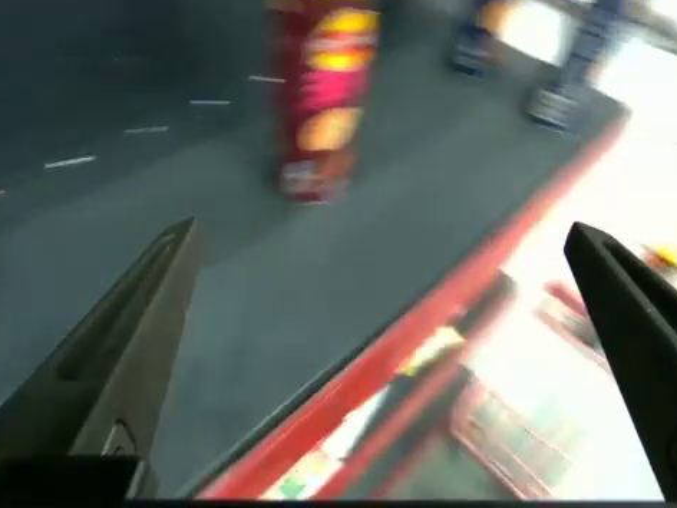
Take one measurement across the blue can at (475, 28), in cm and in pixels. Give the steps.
Physical span ≈ 4.3 cm
Edge pixels: (464, 24), (496, 36)
Span in the image = √((496 − 464)² + (36 − 24)²) = 34 px
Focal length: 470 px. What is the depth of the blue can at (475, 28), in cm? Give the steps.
Distance = focal length × physical span ÷ span in the image = 470 × 4.3 ÷ 34 = 59.4 cm
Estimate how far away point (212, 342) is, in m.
0.351
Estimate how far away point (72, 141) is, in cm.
39.5
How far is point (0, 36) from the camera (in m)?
0.334
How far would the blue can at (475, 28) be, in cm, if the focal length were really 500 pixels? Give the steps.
Distance = focal length × physical span ÷ span in the image = 500 × 4.3 ÷ 34 = 63.2 cm
